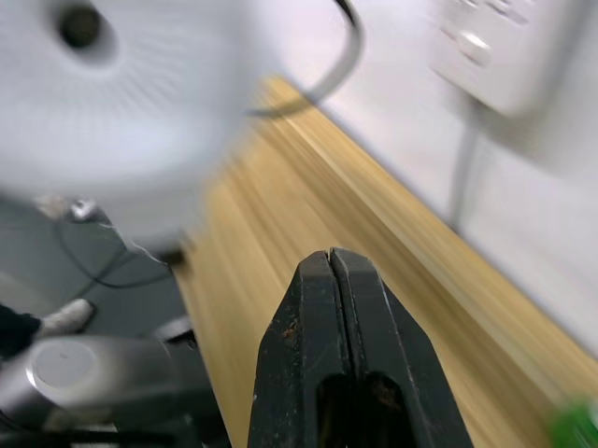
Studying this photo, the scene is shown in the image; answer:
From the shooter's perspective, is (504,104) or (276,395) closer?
(276,395)

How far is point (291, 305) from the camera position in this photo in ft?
0.24

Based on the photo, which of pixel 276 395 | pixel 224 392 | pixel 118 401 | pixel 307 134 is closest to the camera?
pixel 276 395

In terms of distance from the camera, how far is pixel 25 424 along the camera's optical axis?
347mm

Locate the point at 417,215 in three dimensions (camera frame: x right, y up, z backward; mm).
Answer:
(133, 10, -409)

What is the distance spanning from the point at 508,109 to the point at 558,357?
0.21 meters

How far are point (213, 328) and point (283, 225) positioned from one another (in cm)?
13.8

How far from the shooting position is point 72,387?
355mm

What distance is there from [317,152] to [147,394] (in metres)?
0.37

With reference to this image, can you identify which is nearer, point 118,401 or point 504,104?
point 504,104

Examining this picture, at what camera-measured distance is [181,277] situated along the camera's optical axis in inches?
15.85

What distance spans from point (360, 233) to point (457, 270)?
0.346 ft

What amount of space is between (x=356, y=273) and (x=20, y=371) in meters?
0.40

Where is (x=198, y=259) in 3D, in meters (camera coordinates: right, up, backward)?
(-0.112, -0.041, -0.413)

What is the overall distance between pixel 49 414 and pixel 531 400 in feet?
1.40

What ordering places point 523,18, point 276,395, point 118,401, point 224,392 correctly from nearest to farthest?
point 276,395, point 523,18, point 224,392, point 118,401

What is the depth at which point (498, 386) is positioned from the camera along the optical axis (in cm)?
29.0

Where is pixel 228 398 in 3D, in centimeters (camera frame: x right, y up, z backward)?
(-6.1, -15.2, -31.9)

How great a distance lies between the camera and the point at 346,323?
6.7 centimetres

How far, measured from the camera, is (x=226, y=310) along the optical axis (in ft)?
1.21

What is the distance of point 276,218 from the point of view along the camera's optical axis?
434 mm

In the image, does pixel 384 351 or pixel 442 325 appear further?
pixel 442 325

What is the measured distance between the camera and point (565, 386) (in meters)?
0.28
